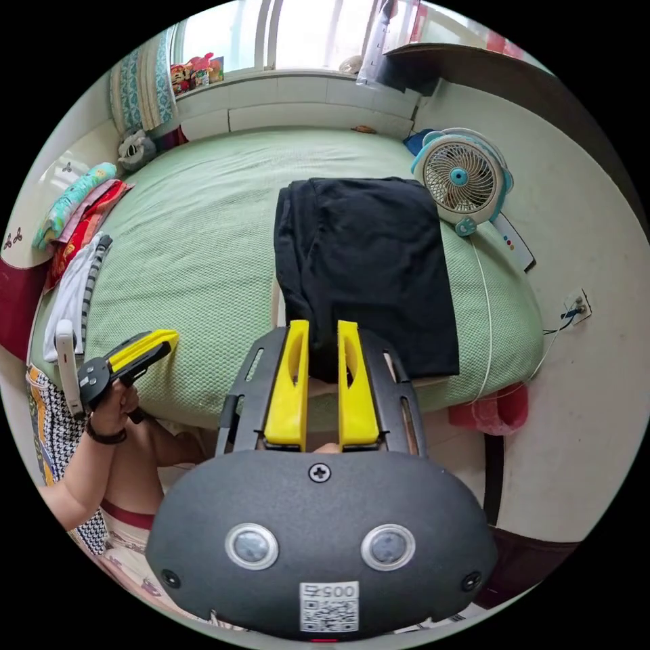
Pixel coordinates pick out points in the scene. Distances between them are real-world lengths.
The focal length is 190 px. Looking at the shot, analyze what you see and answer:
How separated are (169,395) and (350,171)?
0.702 m

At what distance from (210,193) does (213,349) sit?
43.6 centimetres

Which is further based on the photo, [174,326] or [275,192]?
[275,192]

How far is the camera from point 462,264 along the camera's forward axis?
13.27 inches

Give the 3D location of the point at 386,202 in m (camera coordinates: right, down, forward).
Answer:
(0.089, -0.188, 0.236)

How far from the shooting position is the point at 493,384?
0.912ft

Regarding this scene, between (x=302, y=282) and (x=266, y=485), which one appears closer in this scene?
(x=266, y=485)

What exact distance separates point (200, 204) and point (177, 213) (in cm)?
6.7

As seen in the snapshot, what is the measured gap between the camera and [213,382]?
22.7 cm

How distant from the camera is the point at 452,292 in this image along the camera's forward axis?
310 millimetres

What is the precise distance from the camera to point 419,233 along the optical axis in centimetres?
23.7

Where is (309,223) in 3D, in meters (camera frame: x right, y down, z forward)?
(-0.022, -0.136, 0.222)

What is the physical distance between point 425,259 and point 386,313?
0.112m

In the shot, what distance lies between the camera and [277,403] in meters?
0.070

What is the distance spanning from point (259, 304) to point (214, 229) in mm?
225

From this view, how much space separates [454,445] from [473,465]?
0.182 m

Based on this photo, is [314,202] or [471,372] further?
[471,372]

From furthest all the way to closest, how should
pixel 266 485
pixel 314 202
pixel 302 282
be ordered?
pixel 314 202 → pixel 302 282 → pixel 266 485

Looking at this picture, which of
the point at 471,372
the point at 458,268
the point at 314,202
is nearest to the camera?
the point at 314,202

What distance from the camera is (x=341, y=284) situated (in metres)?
0.201

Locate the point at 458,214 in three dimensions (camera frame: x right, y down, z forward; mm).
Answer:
(326, -281, 349)

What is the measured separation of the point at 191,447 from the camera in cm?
45.4

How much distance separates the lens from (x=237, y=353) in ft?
0.783
